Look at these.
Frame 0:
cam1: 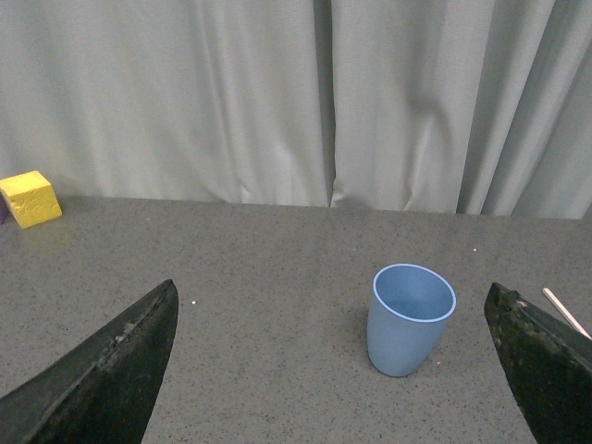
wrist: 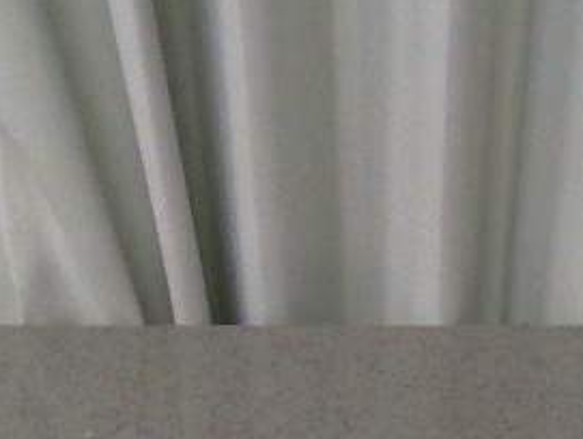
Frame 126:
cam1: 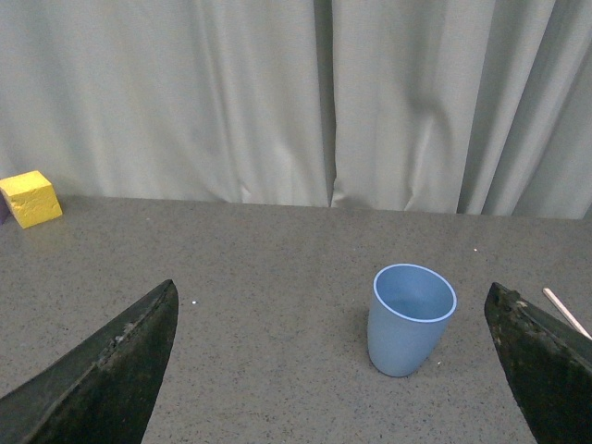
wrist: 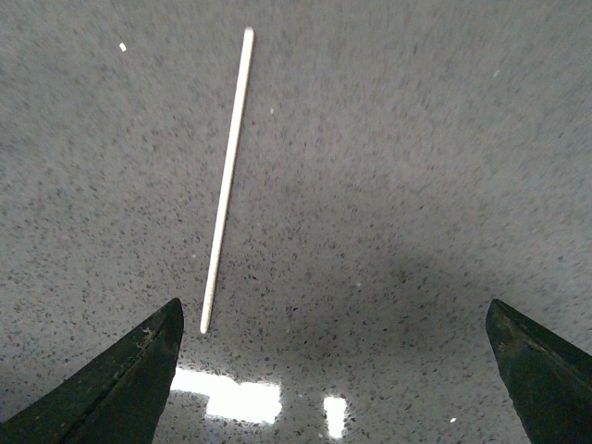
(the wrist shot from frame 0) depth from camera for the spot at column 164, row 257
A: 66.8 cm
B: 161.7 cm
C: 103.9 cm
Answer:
A
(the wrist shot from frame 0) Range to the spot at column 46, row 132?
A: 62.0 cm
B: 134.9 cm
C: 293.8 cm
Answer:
A
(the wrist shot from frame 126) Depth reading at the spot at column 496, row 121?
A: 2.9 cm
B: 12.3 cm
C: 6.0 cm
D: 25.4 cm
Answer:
D
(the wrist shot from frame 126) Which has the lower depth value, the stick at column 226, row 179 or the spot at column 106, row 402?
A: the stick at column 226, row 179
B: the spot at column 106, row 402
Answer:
B
